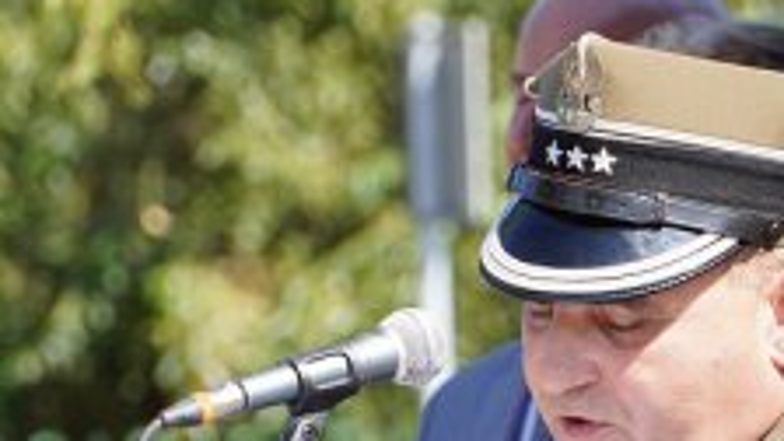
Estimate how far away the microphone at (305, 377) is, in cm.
615.6
